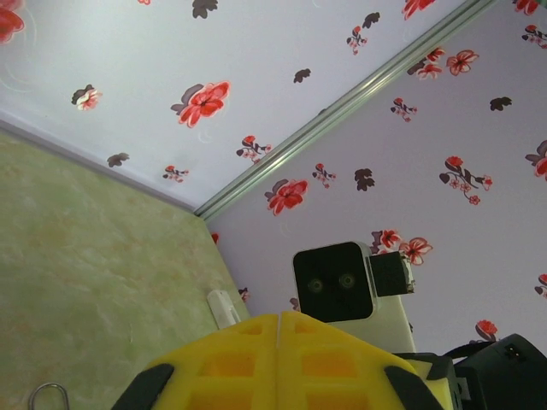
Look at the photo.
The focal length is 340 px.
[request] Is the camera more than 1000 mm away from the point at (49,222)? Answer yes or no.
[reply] No
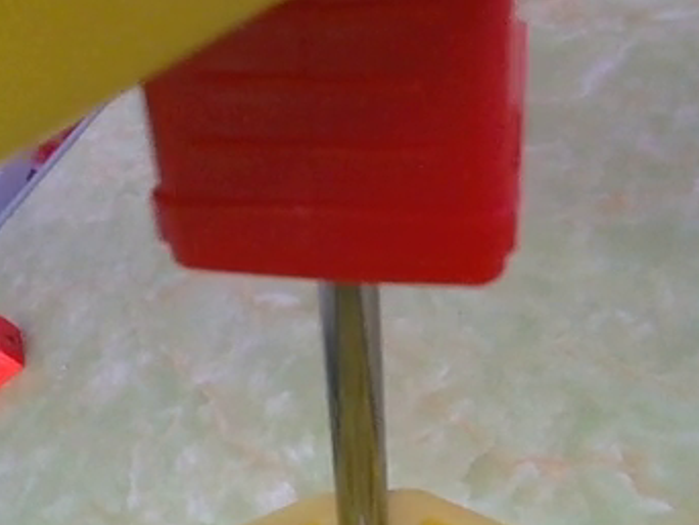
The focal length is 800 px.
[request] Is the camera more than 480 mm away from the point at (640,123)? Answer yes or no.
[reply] No
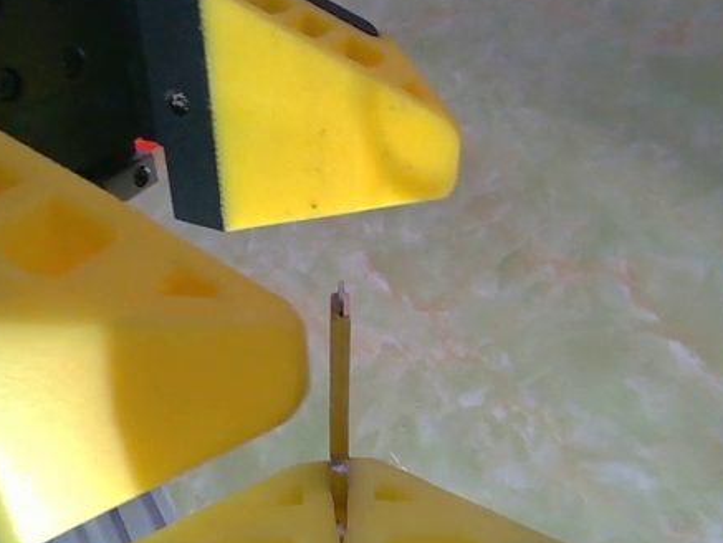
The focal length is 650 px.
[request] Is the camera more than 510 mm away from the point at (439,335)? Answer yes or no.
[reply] No
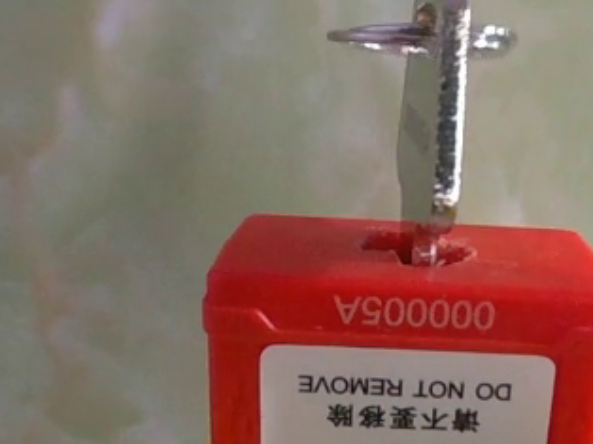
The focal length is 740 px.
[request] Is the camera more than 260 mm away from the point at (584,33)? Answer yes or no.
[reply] No
